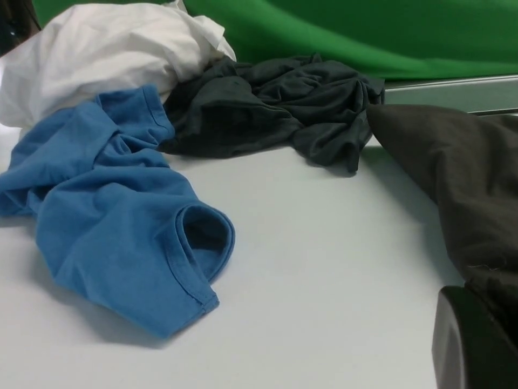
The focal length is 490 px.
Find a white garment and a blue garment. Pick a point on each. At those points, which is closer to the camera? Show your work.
White garment: pixel (103, 52), depth ~ 48.4 cm
Blue garment: pixel (113, 216), depth ~ 34.5 cm
Comparison: 34.5 < 48.4
Closer: blue garment
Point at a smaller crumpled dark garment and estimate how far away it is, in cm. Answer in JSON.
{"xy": [275, 113], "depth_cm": 50.6}
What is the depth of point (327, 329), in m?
0.31
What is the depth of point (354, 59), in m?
0.61
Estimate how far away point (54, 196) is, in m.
0.37
